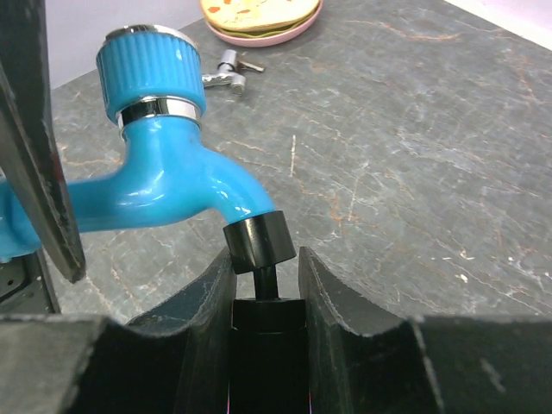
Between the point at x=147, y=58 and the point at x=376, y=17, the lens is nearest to the point at x=147, y=58.
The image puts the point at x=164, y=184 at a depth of 4.5 in.
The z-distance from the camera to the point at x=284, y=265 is 4.7 in.
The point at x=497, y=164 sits 14.9 in from the camera.
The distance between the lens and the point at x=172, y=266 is 14.2 in.
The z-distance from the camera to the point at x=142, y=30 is 4.6 in.
